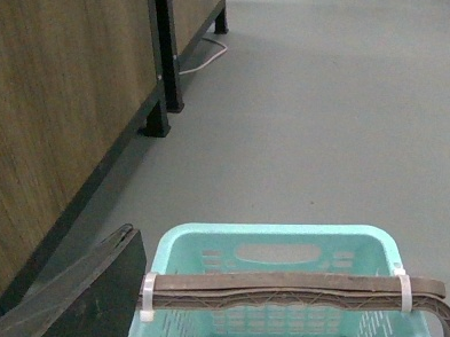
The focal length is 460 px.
Is the handle near (214, 291) to the gripper's left or to its right? -> Easy: left.
What's the image-vertical offset of the handle near (214, 291) from the gripper's line in the wrist camera, in cm? -> Target offset 19.1 cm down.
Tell me whether the jaws would still fall short of the handle near (214, 291) once pushed 20 cm along their axis. -> Nope.
